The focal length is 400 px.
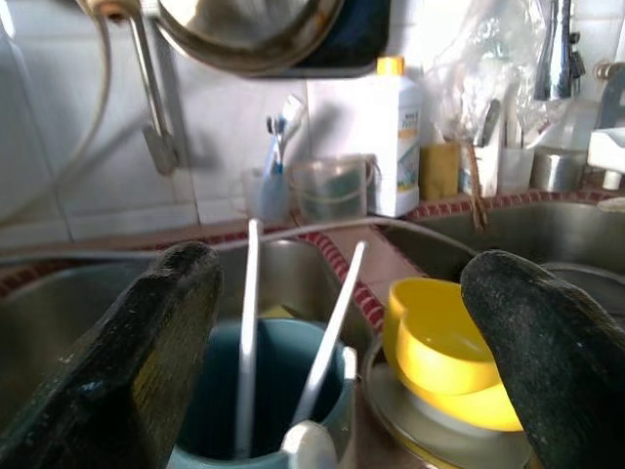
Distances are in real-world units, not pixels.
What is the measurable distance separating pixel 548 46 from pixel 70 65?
594mm

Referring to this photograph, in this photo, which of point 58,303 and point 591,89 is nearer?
point 58,303

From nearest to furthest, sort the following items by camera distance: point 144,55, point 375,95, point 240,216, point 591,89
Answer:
1. point 144,55
2. point 375,95
3. point 240,216
4. point 591,89

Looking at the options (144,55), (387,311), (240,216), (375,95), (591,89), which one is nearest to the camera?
(387,311)

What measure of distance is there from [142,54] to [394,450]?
0.52 m

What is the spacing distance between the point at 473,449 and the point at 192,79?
0.54 m

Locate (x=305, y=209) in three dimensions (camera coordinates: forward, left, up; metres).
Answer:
(0.550, 0.014, 0.032)

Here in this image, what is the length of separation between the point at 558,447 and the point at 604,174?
0.75 meters

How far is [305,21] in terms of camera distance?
491 mm

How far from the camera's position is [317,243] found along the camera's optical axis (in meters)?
0.53

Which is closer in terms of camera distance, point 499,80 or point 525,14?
point 525,14

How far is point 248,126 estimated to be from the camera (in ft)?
1.92

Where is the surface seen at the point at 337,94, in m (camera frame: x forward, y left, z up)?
(0.602, -0.034, 0.212)

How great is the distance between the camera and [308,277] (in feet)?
1.83

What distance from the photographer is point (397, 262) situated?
1.500 ft

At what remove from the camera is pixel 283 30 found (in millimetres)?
481

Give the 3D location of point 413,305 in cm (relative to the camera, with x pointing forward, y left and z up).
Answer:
(24.9, -6.3, -4.6)

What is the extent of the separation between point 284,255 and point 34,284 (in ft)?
1.03

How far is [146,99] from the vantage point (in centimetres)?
52.9

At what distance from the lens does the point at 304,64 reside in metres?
0.55

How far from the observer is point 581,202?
25.32 inches

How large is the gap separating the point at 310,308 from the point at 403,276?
0.19 metres

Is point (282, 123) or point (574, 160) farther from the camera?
point (574, 160)
